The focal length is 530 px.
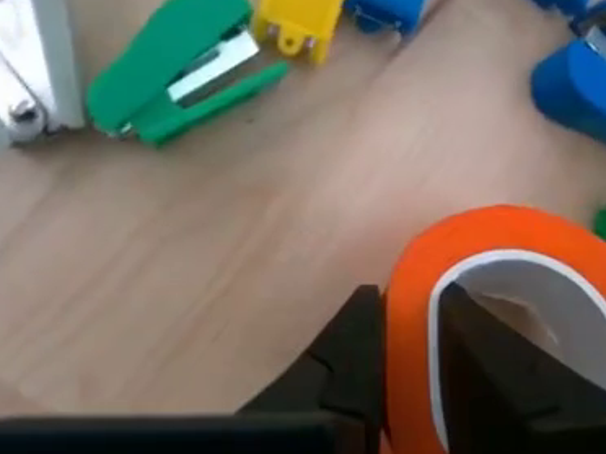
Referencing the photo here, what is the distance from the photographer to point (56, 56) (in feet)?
0.347

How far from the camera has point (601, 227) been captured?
13.1cm

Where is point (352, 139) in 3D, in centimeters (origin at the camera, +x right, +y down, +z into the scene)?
(1.2, -2.1, 12.7)

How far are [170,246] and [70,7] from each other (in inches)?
2.19

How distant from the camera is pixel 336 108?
12.6 cm

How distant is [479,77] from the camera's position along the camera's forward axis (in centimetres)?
13.1

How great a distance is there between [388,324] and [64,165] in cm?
7.7

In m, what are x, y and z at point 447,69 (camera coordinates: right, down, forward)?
(0.037, -0.040, 0.130)

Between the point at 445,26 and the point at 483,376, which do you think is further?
the point at 445,26

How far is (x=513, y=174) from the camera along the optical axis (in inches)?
5.21

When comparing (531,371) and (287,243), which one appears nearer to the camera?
(531,371)

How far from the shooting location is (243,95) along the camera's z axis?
4.49 inches

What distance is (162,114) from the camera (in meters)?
0.108

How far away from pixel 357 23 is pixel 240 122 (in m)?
0.037

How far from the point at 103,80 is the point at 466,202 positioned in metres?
0.086

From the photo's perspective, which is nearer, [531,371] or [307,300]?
[531,371]

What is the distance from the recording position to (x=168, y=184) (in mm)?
121

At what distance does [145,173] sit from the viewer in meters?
0.121

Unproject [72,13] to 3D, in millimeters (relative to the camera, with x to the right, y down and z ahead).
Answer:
(-49, -46, 119)

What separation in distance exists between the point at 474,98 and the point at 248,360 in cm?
8.5

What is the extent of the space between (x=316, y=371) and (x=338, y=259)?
58 millimetres
